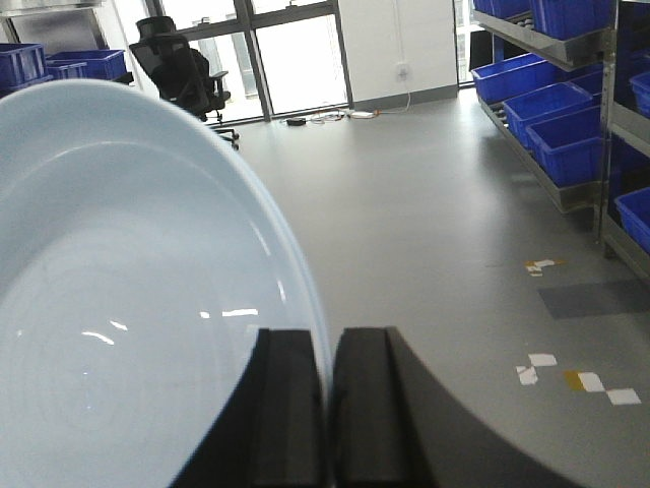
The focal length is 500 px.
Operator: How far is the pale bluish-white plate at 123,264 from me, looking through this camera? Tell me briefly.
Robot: In this image, the depth of the pale bluish-white plate at 123,264 is roughly 0.17 m.
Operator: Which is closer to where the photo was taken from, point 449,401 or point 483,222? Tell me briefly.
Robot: Measured from the camera, the closer of point 449,401 and point 483,222 is point 449,401.
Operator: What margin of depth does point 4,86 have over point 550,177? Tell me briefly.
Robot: Along the optical axis, point 4,86 is offset behind point 550,177 by 0.42 m.
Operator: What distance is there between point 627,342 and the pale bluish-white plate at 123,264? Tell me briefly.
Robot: The 3D distance between point 627,342 and the pale bluish-white plate at 123,264 comes to 1.65 m.
